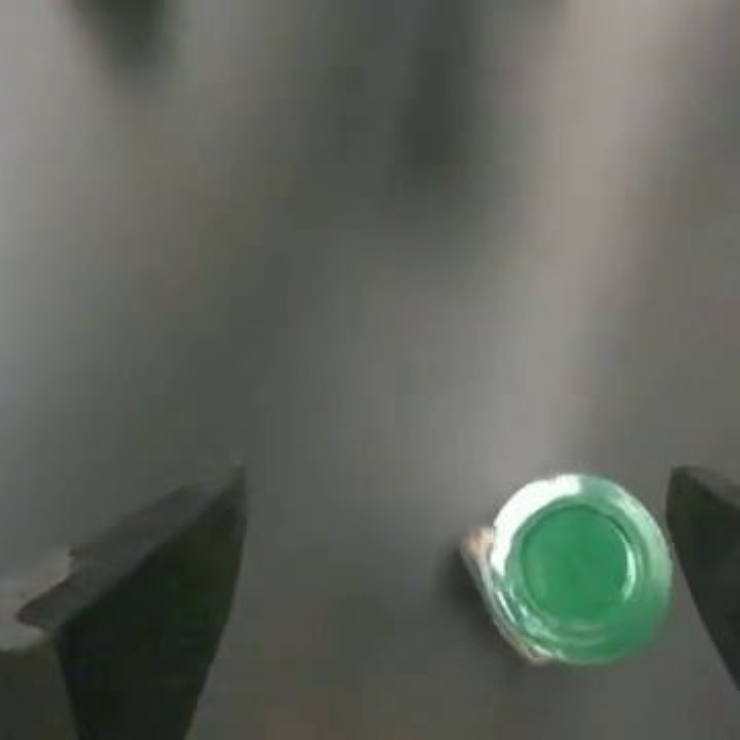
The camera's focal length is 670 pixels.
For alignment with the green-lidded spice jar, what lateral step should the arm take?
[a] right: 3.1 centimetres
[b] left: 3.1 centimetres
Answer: [a]
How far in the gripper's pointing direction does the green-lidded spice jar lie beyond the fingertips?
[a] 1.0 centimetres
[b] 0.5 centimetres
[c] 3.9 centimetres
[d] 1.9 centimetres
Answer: [c]
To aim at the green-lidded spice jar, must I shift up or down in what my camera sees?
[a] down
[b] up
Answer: [a]
